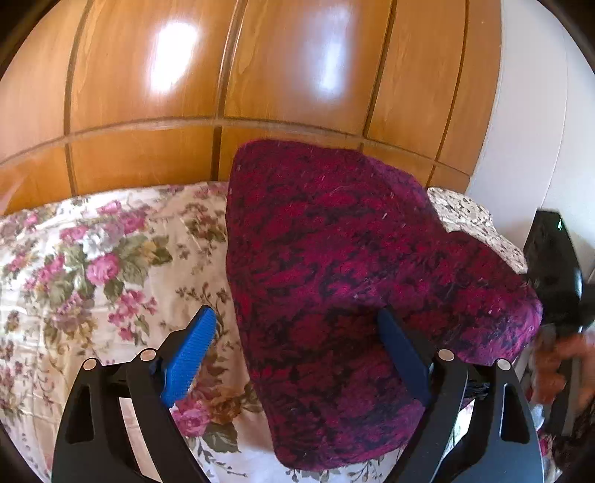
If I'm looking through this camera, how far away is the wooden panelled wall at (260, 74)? 38.6cm
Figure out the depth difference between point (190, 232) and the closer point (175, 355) 22.0cm
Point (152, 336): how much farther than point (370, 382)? 7.3cm
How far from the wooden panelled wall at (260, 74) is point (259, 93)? 4.4cm
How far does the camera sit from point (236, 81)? 37.7cm
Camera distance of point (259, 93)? 41.3cm
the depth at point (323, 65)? 41.2cm
